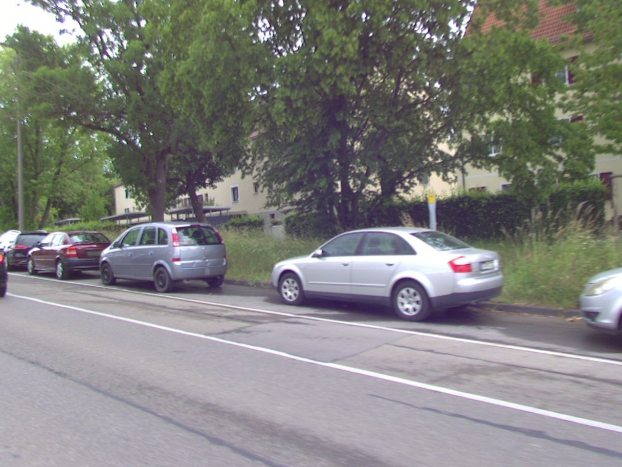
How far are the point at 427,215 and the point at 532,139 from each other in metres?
8.47

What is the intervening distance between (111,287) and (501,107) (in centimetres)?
1184

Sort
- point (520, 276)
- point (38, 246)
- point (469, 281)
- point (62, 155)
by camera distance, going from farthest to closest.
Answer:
point (62, 155) → point (38, 246) → point (520, 276) → point (469, 281)

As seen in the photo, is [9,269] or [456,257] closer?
[456,257]

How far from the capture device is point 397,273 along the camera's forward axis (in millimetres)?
7989

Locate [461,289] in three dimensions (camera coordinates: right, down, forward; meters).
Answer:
(2.18, 0.78, 7.43)

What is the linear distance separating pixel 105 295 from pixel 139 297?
103 centimetres

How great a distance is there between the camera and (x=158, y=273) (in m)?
11.8

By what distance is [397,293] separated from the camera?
8167 mm

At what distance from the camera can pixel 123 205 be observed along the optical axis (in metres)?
77.7

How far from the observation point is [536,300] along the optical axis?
28.3ft

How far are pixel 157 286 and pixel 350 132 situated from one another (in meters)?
6.64

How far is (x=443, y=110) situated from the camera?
15557 mm

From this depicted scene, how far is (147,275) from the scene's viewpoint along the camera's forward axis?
39.3 ft

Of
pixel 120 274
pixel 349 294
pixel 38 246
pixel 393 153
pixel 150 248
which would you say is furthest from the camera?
pixel 38 246

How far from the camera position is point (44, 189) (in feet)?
134

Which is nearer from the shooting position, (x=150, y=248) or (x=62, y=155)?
(x=150, y=248)

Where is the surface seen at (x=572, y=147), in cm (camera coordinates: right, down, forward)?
(682, -219, 1328)

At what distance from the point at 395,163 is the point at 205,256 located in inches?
253

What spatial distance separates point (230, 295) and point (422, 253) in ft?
16.3

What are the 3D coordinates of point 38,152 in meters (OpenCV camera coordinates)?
(-19.39, -5.56, 36.09)

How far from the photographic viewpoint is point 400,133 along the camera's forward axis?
53.1 feet

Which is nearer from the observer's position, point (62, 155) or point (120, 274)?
point (120, 274)
